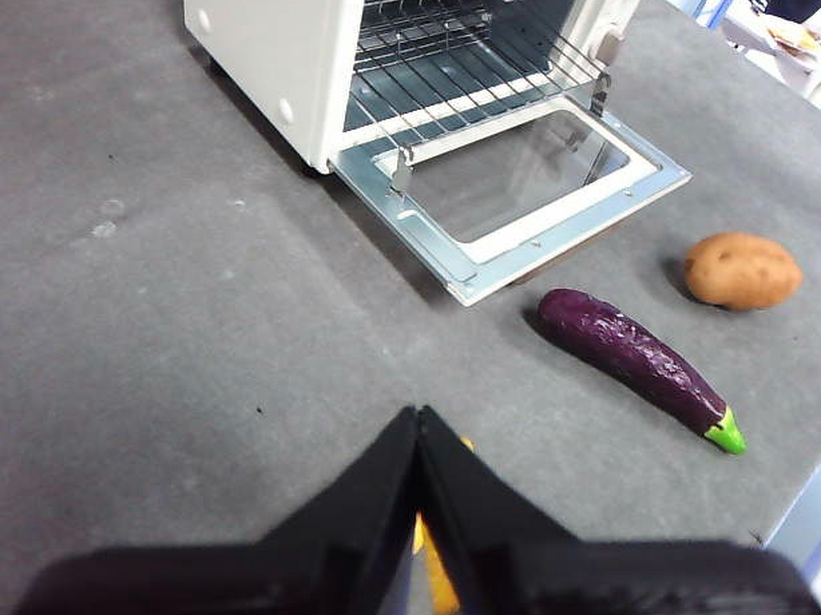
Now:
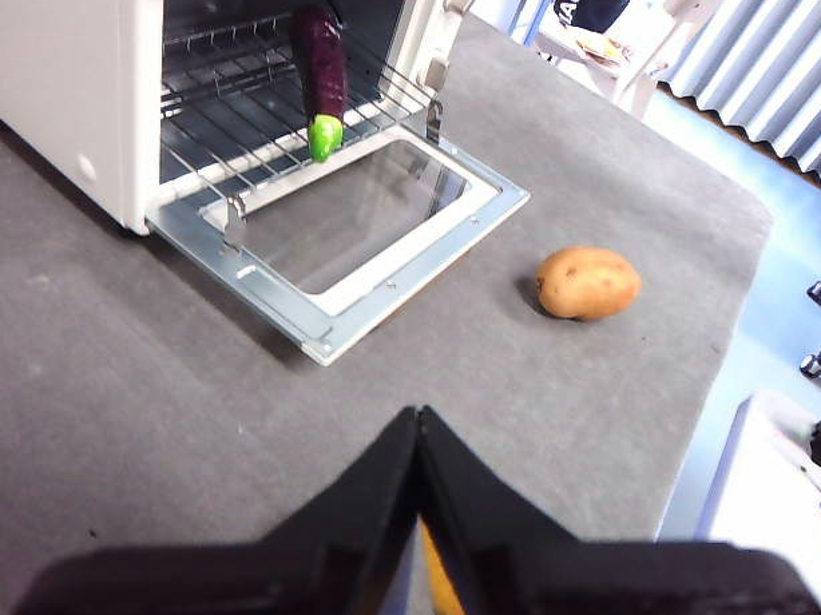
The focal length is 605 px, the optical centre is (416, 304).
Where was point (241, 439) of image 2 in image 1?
[384, 359]
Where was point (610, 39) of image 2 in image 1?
[809, 30]
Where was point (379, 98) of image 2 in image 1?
[548, 68]
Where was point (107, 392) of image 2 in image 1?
[281, 301]
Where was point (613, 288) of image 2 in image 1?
[769, 278]
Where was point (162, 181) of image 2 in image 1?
[346, 128]
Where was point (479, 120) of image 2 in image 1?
[647, 100]
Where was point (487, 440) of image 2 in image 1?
[610, 405]
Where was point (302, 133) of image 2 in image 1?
[473, 96]
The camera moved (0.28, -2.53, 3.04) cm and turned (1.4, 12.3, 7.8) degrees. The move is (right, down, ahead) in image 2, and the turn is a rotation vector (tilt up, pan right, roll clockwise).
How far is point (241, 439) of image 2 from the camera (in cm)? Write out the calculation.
In image 1: (384, 359)
Lens distortion: small
Corrected for the turn = (384, 359) rotated by (-1.4, -12.3, -7.8) degrees = (260, 389)
Parallax in y = 389 - 439 = -50 px
Pixels from centre = 389 - 304 = 85 px
Depth = (focal length * move down - pixels from centre * move ahead) / parallax = (605 * (-2.53) - 85 * 3.04) / (-50) = (-1530.65 - 258.4) / (-50) = -1789.05 / (-50) = 35.8 cm
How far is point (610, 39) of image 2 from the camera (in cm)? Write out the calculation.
In image 1: (809, 30)
Lens distortion: small
Corrected for the turn = (809, 30) rotated by (-1.4, -12.3, -7.8) degrees = (608, 36)
Parallax in y = 36 - 39 = -3 px, too small to triangulate
Depth ~ 190.2 cm
